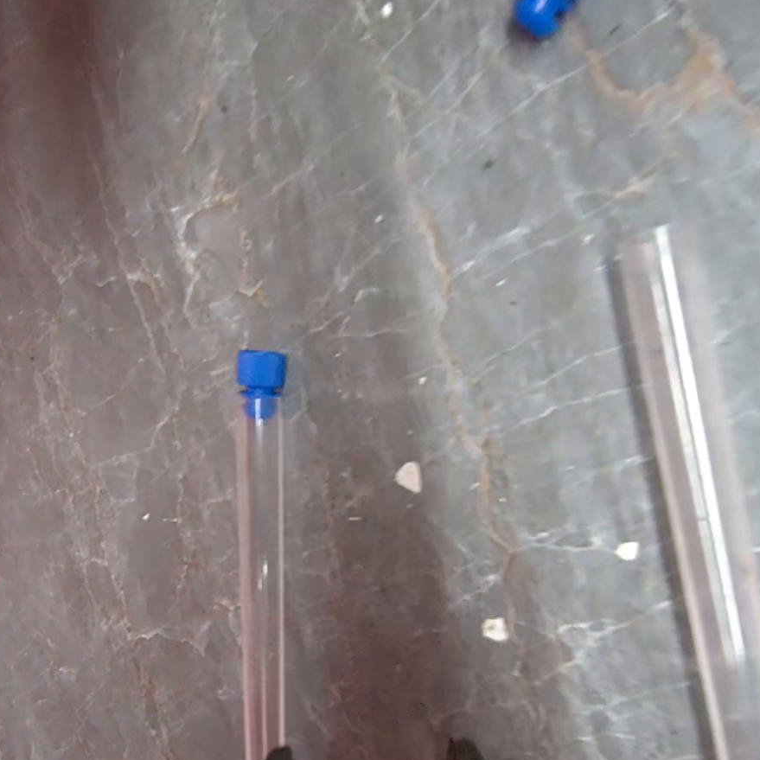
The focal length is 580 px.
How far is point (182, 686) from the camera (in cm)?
23.9
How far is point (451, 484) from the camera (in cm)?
17.2
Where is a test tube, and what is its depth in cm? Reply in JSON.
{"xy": [669, 311], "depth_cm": 14.0}
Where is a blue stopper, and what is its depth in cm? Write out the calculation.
Pixel: (260, 366)
Endpoints: (257, 418), (262, 351)
Apparent span = sqrt((262 - 257)^2 + (418 - 351)^2) = 67 px
Physical span: about 2.1 cm
Distance from the camera = focal length * physical span / apparent span = 580 * 2.1 / 67 = 18.2 cm
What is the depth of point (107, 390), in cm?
24.3
